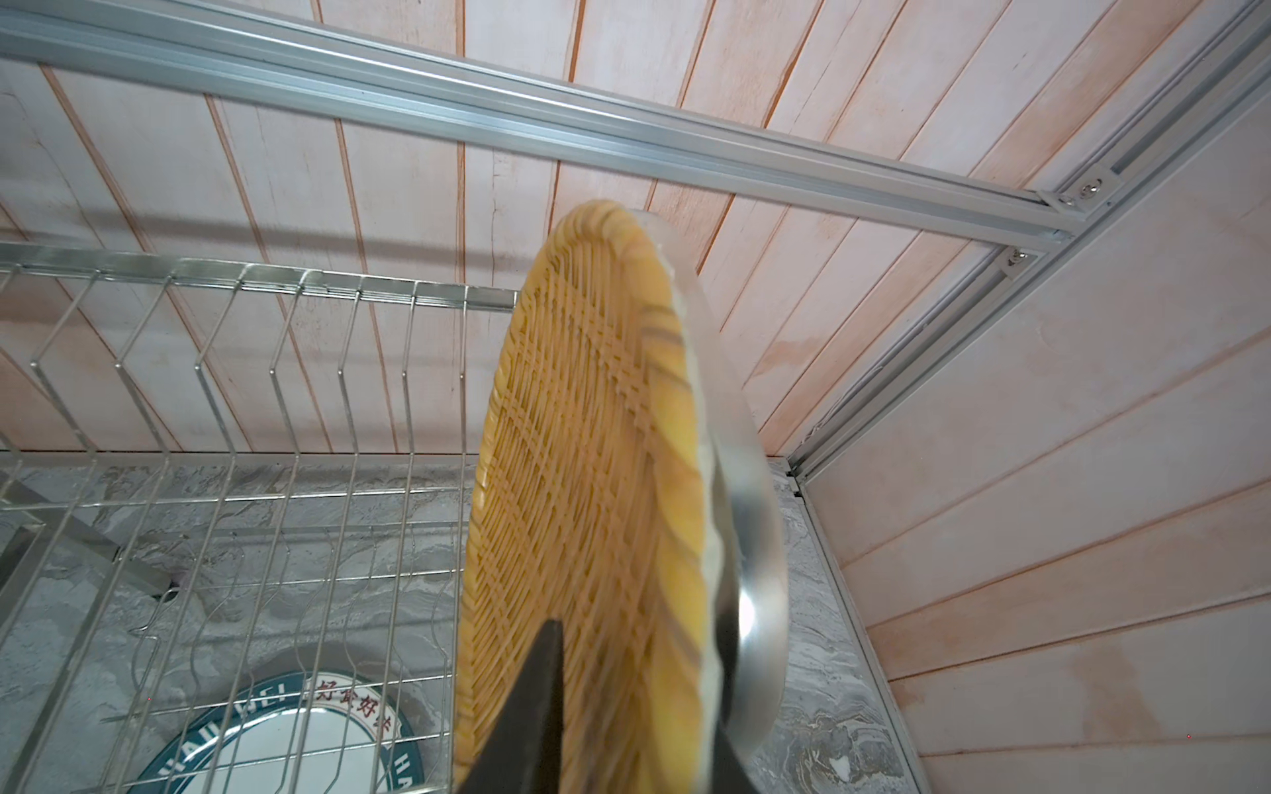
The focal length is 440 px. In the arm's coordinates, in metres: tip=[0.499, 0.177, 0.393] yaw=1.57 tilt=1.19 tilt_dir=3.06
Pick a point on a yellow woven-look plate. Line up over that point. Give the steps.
Yellow woven-look plate: pixel (593, 538)
Spot straight below the gripper: (599, 643)
Error right in the image ≈ -0.002 m
Error up in the image ≈ 0.021 m
Image right, in the arm's axes = (cos(yaw), sin(yaw)) = (cos(1.57), sin(1.57)) = (0.001, 1.000)
Image up, in the arm's axes = (-sin(yaw), cos(yaw)) = (-1.000, 0.001)
Move = error right * image right + error up * image up = -0.002 * (0.001, 1.000) + 0.021 * (-1.000, 0.001) = (-0.021, -0.002) m
Target = tip + move = (0.499, 0.177) + (-0.021, -0.002) = (0.478, 0.175) m
Length of the move = sqrt((-0.021)^2 + (-0.002)^2) = 0.021 m
Lined up already (within 0.02 m)? 0.021 >= 0.02, so no
